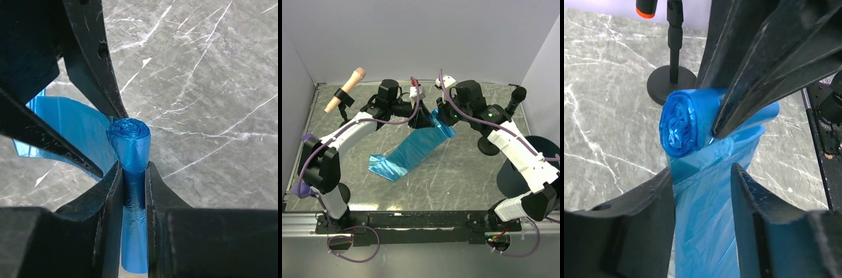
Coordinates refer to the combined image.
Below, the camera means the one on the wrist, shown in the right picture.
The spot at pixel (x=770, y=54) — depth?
0.081 m

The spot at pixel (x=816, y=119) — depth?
0.500 m

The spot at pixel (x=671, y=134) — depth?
0.104 m

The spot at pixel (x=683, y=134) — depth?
0.102 m

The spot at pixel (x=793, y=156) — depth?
0.451 m

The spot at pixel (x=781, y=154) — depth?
0.449 m

